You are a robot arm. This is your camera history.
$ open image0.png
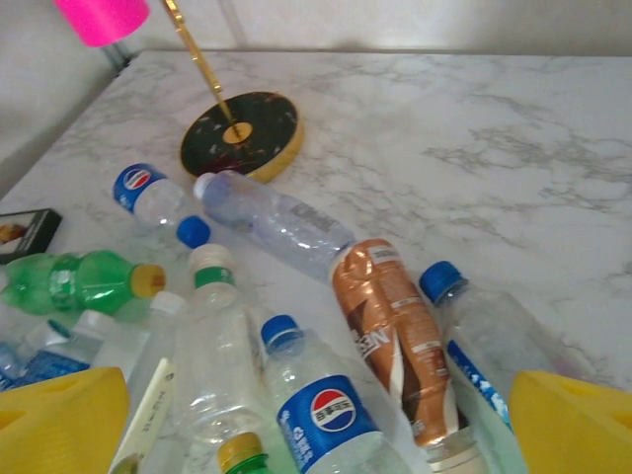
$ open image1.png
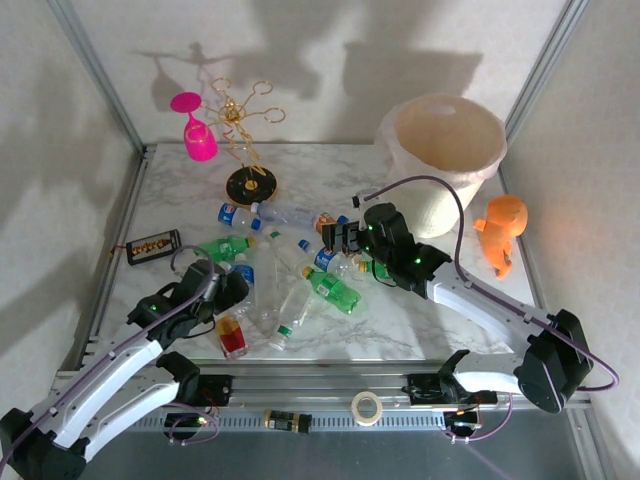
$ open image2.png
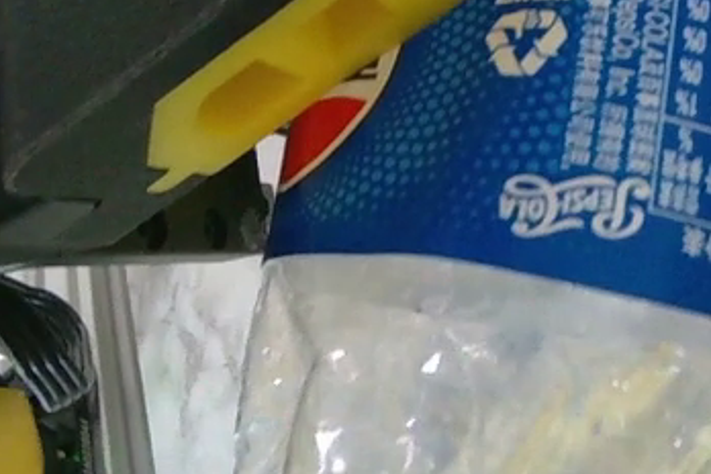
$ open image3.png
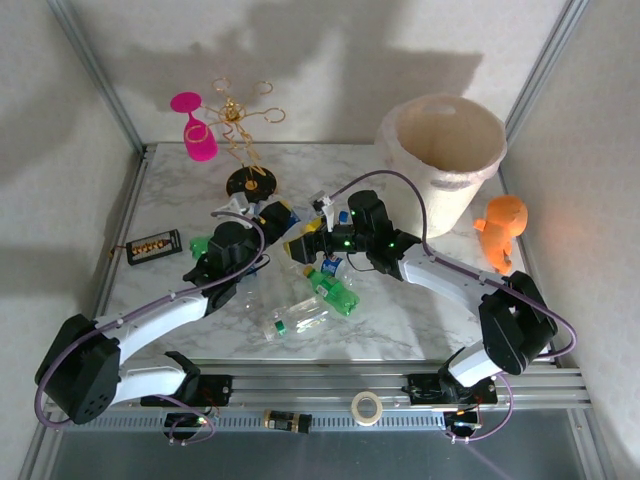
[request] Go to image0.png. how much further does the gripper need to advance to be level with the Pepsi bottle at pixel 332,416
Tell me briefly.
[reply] 9.6 centimeters more.
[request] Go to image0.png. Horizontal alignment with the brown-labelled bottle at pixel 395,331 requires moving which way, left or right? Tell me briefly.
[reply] Right, judging by the image.
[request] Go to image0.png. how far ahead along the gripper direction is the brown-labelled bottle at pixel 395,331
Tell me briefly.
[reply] Looks like 13.3 centimeters.
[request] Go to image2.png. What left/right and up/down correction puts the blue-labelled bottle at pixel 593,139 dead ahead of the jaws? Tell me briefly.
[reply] The offset is 1.8 centimeters to the right and 4.1 centimeters up.
